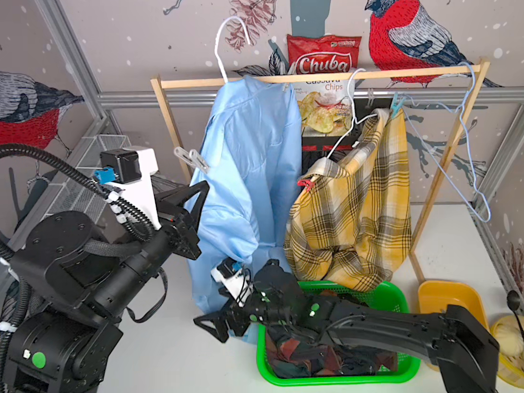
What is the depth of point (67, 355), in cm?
31.7
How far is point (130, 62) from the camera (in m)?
0.896
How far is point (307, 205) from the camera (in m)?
0.729
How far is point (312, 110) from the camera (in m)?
0.878
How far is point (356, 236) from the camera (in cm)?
100.5
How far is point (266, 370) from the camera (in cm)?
78.7
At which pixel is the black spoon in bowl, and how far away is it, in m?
(513, 302), 0.899 m
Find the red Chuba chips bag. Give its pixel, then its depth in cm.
(325, 54), 85.6 cm
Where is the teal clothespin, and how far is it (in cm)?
(396, 107), 79.3 cm
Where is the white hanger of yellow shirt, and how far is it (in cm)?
(336, 148), 70.3 cm
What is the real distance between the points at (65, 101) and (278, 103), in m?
0.587
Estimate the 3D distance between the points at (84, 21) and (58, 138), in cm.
28.2
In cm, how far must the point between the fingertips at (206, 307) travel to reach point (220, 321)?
10.2
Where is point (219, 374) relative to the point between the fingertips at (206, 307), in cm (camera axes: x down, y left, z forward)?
19.5, 0.2, 13.4
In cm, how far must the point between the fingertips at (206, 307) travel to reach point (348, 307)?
31.5
